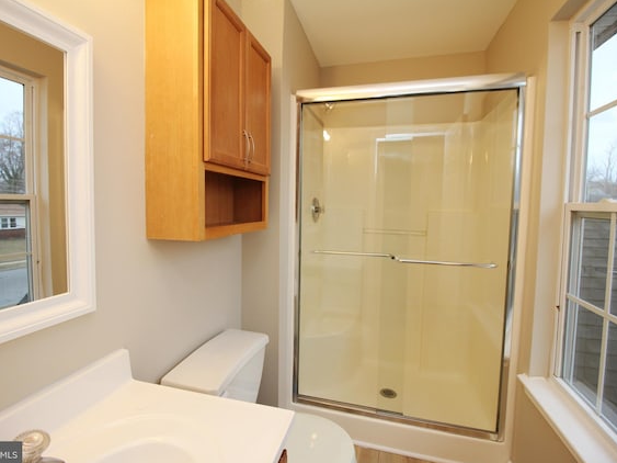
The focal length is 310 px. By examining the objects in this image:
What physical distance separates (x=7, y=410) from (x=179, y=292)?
613mm

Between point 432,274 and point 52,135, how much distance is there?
87.3 inches

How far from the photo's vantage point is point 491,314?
185 cm

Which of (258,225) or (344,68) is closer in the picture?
(258,225)

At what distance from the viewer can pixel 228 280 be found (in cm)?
162

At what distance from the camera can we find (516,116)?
1598mm

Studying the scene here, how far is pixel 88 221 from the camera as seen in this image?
822 mm

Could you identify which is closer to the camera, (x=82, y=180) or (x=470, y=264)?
(x=82, y=180)

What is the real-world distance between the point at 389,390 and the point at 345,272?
830mm

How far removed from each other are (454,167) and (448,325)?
1.11m

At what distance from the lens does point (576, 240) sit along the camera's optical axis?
1292 mm

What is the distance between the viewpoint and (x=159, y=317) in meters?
1.13

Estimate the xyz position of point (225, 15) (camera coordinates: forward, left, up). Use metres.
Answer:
(1.09, 0.30, 0.77)

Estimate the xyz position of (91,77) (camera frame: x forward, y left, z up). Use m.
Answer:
(0.80, 0.59, 0.42)

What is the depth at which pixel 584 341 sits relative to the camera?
4.04 feet

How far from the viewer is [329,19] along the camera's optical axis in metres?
1.89

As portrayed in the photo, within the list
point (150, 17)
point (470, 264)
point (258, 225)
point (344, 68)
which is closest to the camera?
point (150, 17)

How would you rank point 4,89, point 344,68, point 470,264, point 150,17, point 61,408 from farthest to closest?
1. point 344,68
2. point 470,264
3. point 150,17
4. point 61,408
5. point 4,89

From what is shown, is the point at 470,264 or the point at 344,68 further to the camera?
the point at 344,68

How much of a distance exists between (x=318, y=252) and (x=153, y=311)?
1.22 meters

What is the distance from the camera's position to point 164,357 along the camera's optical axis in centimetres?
117

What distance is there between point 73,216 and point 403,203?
193cm

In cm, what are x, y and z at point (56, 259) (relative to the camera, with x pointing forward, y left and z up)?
(76, 65, -7)
